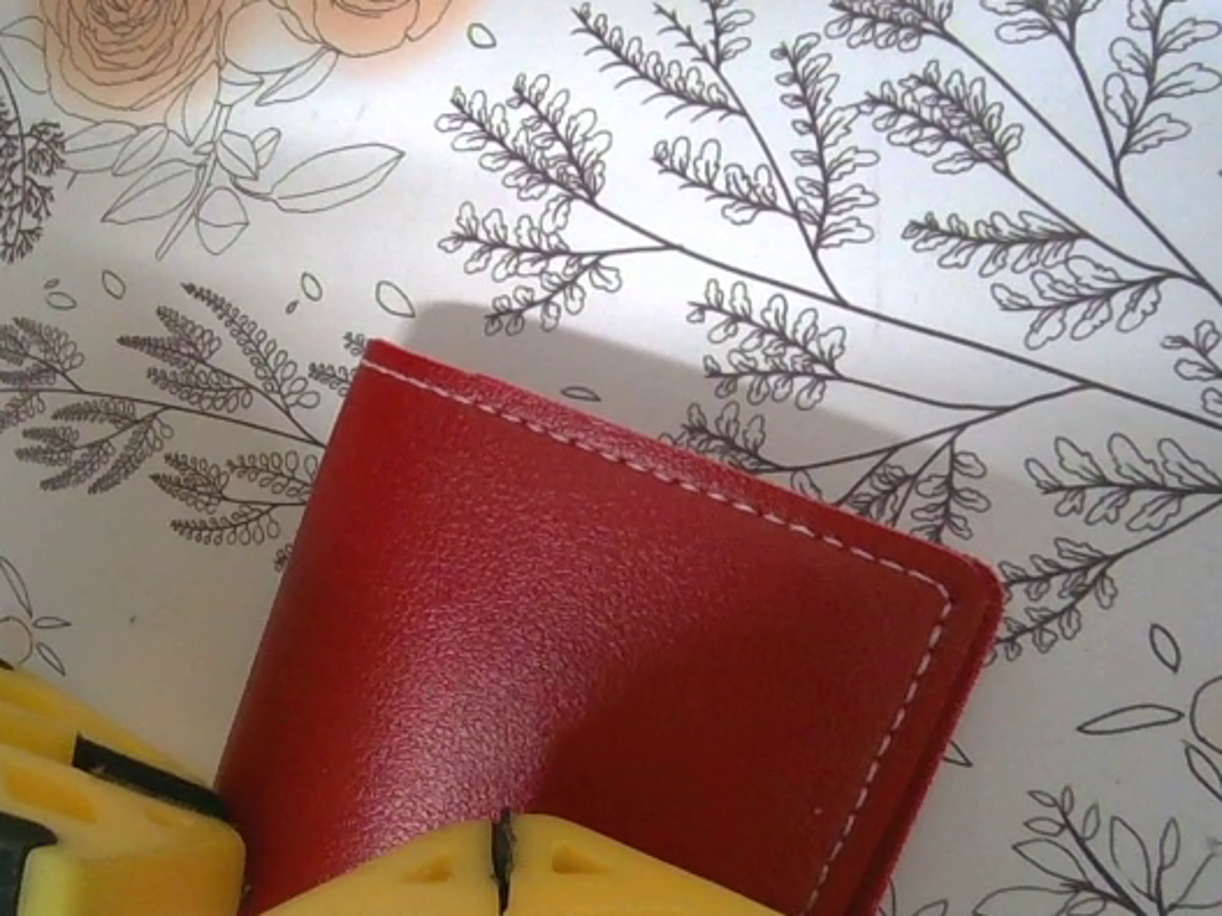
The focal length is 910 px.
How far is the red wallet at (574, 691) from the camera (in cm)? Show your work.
True size ≈ 7.5 cm
Endpoints: (273, 617), (928, 780)
Apparent size = √((928 - 273)² + (780 - 617)²) = 675 px
Distance from the camera = focal length × true size / apparent size = 910 × 7.5 / 675 = 10.1 cm
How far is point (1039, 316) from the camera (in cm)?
9.8
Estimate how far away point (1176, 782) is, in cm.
9.3
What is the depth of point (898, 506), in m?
0.102
